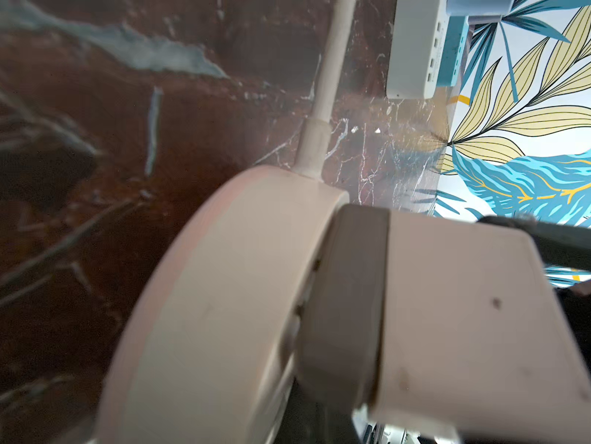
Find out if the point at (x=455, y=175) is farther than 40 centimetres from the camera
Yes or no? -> Yes
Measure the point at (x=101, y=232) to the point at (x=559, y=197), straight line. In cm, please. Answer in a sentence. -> The direct distance between the point at (x=101, y=232) and the point at (x=559, y=197) works out to 97.1 centimetres.
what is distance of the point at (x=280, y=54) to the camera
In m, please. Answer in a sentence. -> The distance from the camera to the point at (x=280, y=54) is 0.100 metres.
